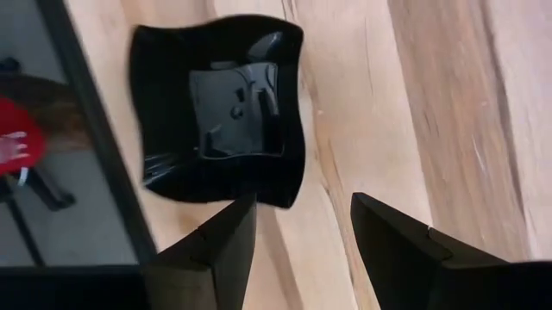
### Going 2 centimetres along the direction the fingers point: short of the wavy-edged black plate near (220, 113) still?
yes

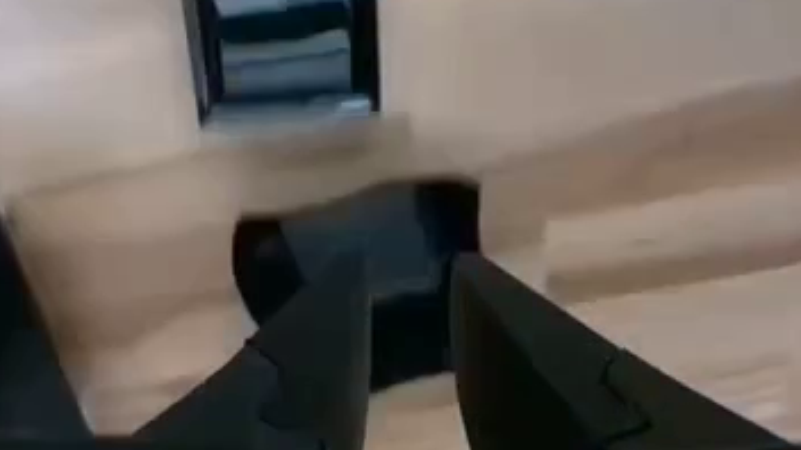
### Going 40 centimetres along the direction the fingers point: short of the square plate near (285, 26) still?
no

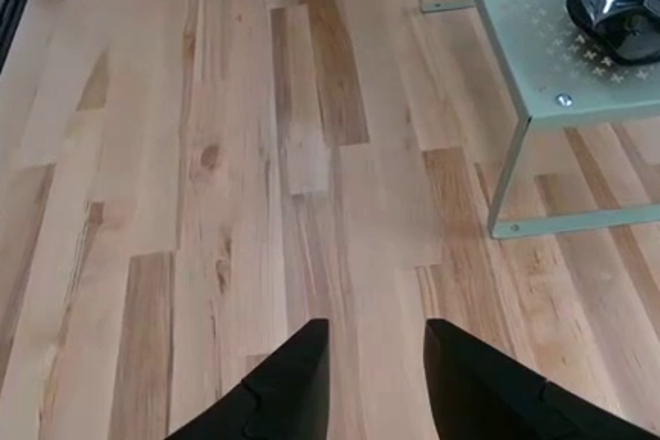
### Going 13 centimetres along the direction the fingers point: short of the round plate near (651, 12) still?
yes

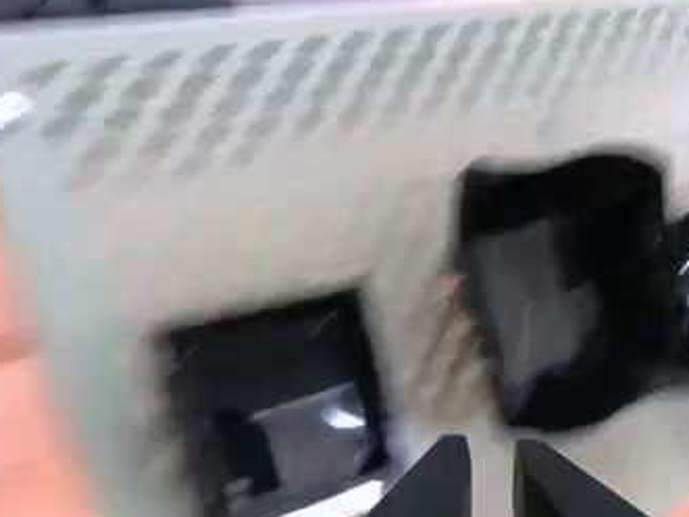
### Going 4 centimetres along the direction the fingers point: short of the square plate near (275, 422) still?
yes

